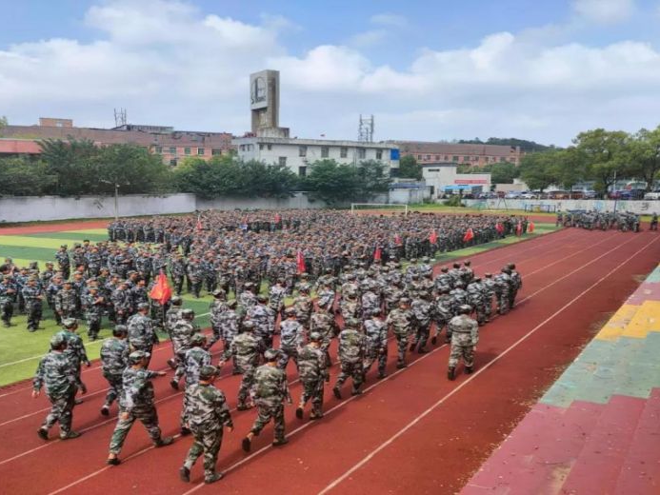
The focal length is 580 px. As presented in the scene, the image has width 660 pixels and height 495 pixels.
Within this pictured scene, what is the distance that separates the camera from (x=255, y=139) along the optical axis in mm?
72502

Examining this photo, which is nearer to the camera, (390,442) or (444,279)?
(390,442)

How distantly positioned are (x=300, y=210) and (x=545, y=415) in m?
42.3

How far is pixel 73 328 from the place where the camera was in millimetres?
8890

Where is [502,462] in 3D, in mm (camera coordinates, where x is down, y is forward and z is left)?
(2510, 6849, -2011)

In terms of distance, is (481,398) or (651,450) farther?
(481,398)

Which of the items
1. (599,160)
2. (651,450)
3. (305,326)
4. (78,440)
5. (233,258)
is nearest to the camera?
(651,450)

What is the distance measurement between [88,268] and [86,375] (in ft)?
35.5

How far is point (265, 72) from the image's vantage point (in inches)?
3114

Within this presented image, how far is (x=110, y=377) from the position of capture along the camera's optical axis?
8.98 metres

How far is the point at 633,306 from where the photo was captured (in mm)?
15023

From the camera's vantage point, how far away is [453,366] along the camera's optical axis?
35.9 feet

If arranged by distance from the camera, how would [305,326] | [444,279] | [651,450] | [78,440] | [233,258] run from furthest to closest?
[233,258] > [444,279] > [305,326] > [78,440] > [651,450]

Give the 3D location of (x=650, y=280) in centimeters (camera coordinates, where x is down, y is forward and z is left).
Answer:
(109, 1970, -1063)

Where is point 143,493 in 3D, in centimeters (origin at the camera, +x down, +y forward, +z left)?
(292, 679, 222)

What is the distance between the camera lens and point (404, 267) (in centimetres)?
2571

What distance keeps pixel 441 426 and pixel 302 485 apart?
107 inches

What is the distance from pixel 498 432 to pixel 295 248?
14.3 meters

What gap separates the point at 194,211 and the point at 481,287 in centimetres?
5009

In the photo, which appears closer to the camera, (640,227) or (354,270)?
(354,270)

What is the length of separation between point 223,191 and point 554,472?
57421 mm

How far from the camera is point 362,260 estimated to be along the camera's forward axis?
23.5 metres

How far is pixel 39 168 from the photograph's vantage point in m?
48.9
